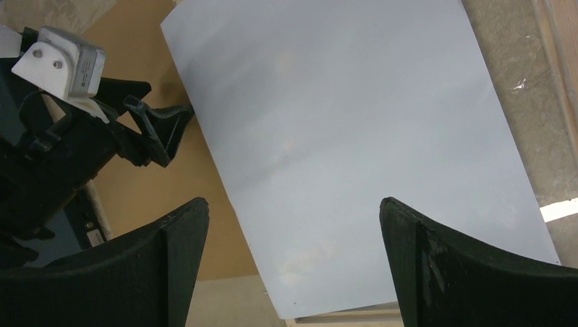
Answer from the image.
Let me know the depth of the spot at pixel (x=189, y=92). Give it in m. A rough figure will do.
0.41 m.
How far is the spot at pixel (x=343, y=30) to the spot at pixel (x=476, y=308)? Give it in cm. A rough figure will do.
About 29 cm.
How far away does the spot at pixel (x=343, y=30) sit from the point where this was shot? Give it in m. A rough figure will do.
Estimated at 0.31 m.
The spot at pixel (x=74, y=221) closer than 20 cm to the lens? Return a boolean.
false
